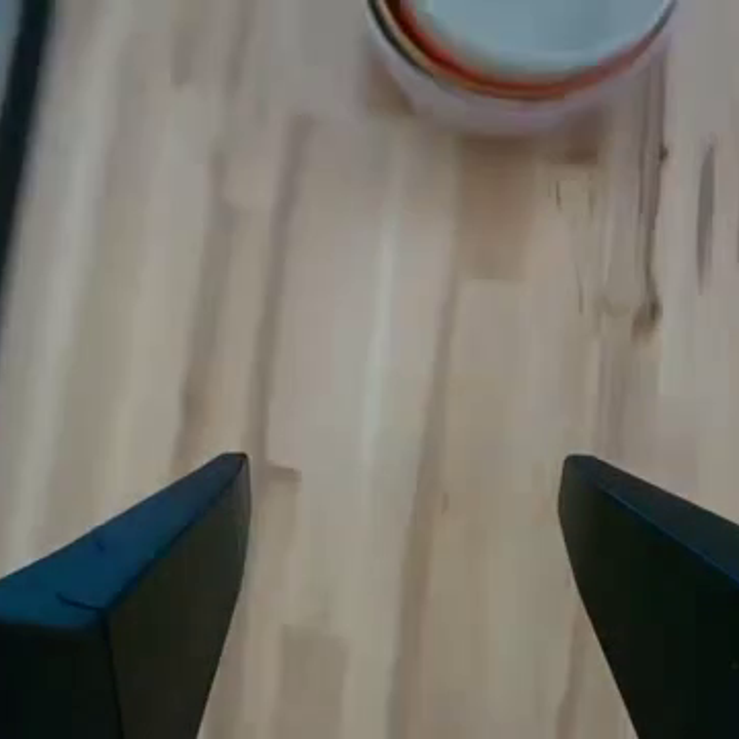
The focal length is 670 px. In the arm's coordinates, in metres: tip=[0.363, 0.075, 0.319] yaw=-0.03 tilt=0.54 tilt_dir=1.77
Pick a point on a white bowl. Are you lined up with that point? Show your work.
White bowl: pixel (491, 115)
Where the gripper would land: (426, 493)
Error right in the picture ≈ 0.044 m
Error up in the picture ≈ 0.223 m
Picture right, in the arm's axes = (cos(yaw), sin(yaw)) = (cos(-0.03), sin(-0.03)) = (1.000, -0.030)
Picture up, in the arm's axes = (-sin(yaw), cos(yaw)) = (0.030, 1.000)
Move = error right · picture right + error up · picture up = 0.044 · (1.000, -0.030) + 0.223 · (0.030, 1.000) = (0.051, 0.222) m
New position = tip + move = (0.363, 0.075) + (0.051, 0.222) = (0.414, 0.297) m
Distance to move = √(0.051² + 0.222²) = 0.228 m
Lined up (within 0.02 m)? 0.228 ≥ 0.02, so no
